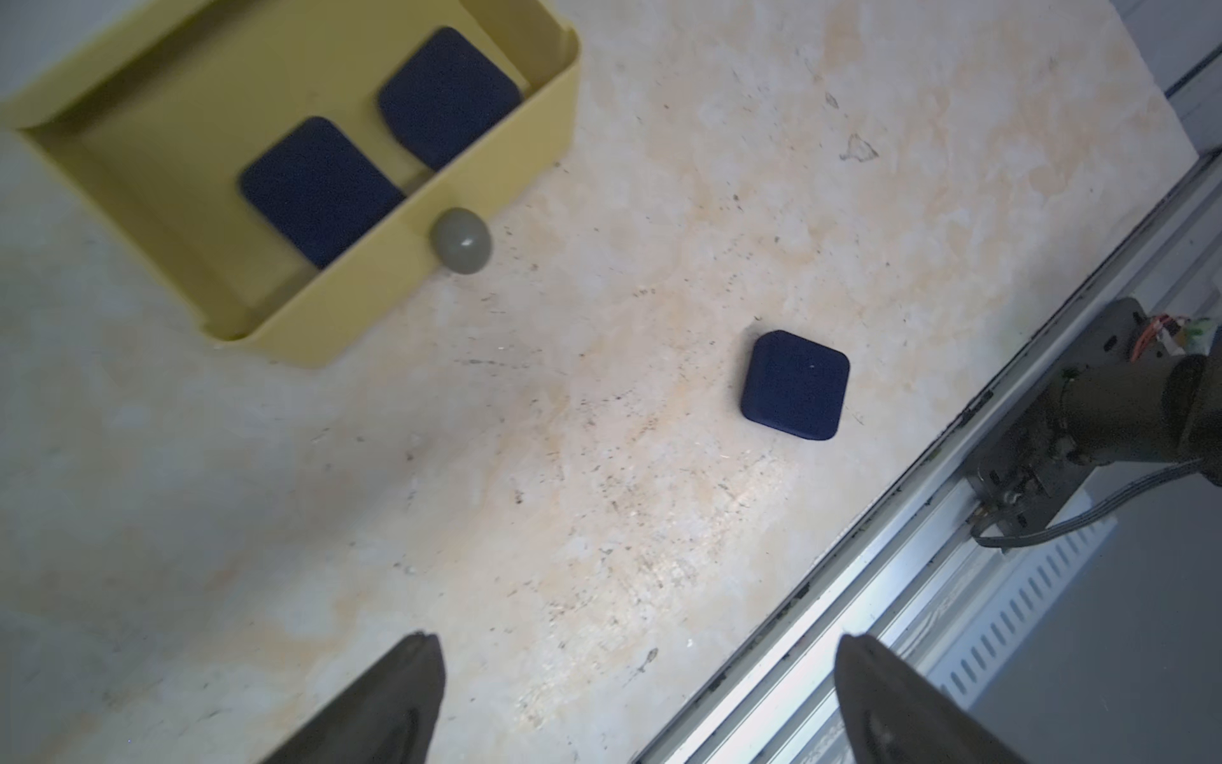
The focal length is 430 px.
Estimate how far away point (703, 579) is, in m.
0.256
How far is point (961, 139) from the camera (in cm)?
31.5
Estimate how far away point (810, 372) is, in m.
0.252
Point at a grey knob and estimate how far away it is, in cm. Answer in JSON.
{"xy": [460, 237], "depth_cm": 19.9}
